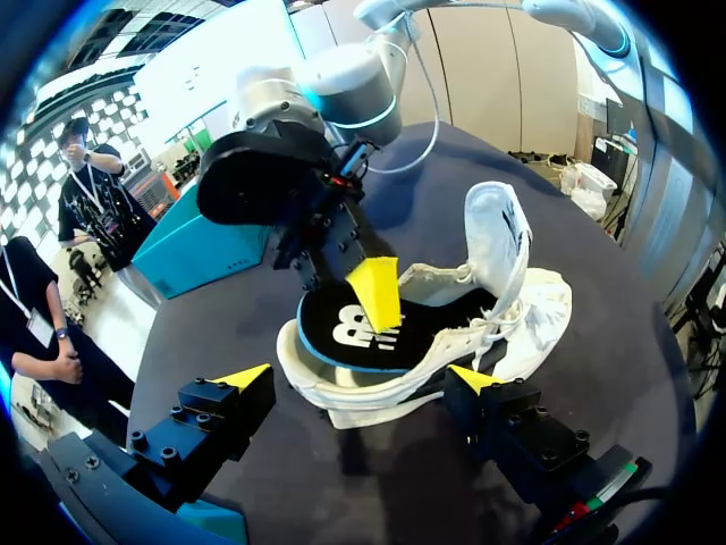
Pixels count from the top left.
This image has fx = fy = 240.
Tell me the distance between the camera and the point at [450, 151]. (in m) Leave out the unit.
Answer:
0.566
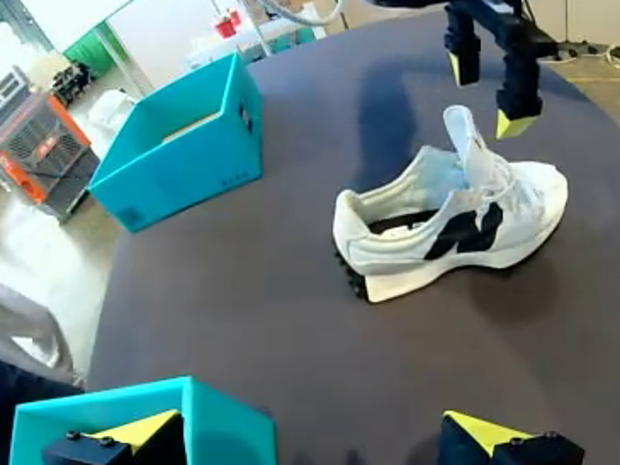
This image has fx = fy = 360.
Tell me the distance between the camera and the point at [179, 61]. (in m) Leave out the unit.
Answer:
2.453
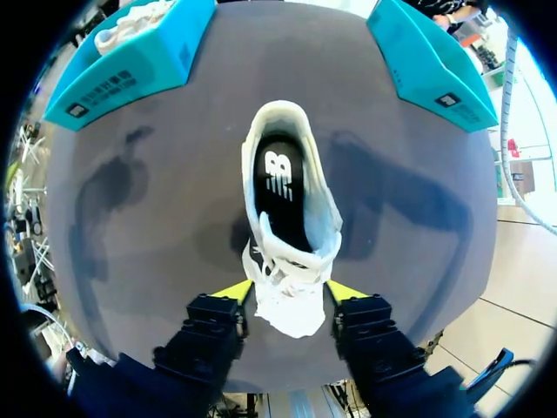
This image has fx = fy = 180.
Tell me the distance between the camera and the insole at [280, 186]. (in m) Leave out the unit.
Answer:
0.208
